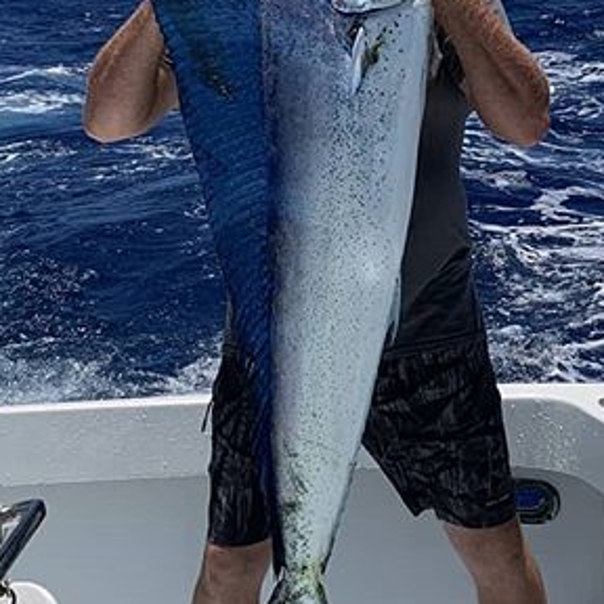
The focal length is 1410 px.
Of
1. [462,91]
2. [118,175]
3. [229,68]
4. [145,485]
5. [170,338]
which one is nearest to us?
[229,68]

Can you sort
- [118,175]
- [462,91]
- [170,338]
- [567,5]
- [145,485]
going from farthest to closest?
[567,5]
[118,175]
[170,338]
[145,485]
[462,91]

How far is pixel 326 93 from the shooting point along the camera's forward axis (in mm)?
1686

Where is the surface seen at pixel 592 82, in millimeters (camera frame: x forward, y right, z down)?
(15057, 3152, -2378)

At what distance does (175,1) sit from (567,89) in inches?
528

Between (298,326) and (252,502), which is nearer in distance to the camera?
(298,326)

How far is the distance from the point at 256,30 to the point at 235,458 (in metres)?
0.83

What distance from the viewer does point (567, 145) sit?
37.7 feet

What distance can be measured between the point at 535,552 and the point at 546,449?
0.75 ft

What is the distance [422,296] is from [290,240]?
1.64 ft

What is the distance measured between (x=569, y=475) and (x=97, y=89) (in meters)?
1.26

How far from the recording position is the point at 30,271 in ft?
27.8

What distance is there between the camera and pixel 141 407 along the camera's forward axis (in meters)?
2.80

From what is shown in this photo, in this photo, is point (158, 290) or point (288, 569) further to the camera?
point (158, 290)

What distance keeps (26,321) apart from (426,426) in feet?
18.5

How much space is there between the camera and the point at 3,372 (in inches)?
273

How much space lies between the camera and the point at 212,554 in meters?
2.37

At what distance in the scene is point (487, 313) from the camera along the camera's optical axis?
7.06 meters

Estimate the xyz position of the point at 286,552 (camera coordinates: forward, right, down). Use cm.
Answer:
(189, -2, 33)

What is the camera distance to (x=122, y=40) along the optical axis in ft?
6.77

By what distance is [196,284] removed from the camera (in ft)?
26.2

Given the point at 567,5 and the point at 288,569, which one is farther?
the point at 567,5

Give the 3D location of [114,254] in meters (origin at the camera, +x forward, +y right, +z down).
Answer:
(8.74, -1.13, -0.29)
